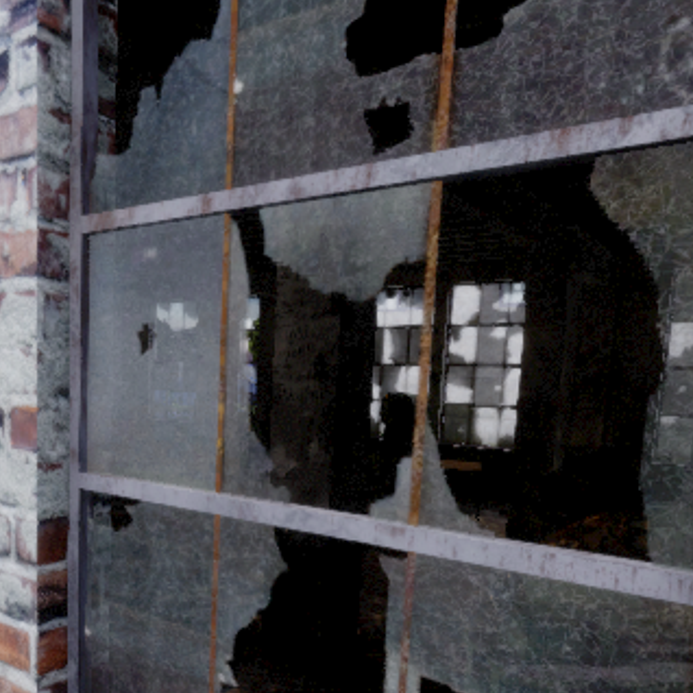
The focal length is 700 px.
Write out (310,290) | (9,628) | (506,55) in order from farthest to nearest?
(506,55) > (310,290) > (9,628)

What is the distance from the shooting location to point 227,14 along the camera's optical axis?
13.3 feet

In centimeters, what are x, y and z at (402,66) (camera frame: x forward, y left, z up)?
(593, -34, 206)

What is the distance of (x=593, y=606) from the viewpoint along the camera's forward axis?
8.24 ft

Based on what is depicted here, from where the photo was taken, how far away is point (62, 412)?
205 cm

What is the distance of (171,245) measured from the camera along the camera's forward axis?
41.6ft

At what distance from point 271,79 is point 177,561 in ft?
17.7

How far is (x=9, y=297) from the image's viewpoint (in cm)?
206

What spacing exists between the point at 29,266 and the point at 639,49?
495 cm

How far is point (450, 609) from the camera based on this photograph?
6762 mm

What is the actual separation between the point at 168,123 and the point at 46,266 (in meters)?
5.49

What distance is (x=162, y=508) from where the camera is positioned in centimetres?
1088

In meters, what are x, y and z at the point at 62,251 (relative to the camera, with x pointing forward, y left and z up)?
(2.08, 0.87, 0.28)

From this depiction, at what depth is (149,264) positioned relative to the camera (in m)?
11.7

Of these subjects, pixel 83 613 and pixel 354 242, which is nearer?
pixel 83 613

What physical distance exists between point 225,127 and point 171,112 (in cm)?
59

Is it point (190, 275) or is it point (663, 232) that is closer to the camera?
point (663, 232)

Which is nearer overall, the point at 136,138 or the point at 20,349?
the point at 20,349

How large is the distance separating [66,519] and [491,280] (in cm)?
1278

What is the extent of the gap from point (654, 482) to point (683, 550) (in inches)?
46.4

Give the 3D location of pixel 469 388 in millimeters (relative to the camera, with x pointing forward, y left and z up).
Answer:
(24722, -3943, -1626)

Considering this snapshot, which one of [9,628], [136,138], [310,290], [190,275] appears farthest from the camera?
[190,275]

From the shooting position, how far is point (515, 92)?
21.6 ft
